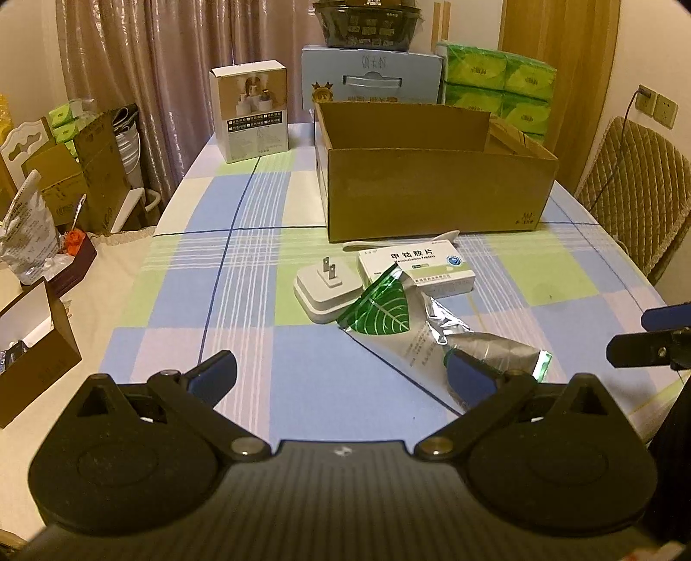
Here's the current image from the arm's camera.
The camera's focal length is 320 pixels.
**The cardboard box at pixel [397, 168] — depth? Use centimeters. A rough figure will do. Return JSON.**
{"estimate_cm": 36}

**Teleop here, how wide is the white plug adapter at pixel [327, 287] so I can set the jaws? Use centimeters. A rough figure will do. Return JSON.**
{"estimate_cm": 6}

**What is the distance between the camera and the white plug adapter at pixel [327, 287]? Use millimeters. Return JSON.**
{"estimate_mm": 325}

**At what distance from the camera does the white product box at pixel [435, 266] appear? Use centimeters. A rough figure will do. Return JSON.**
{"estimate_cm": 36}

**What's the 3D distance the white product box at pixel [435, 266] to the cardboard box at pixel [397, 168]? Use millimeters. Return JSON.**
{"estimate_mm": 121}

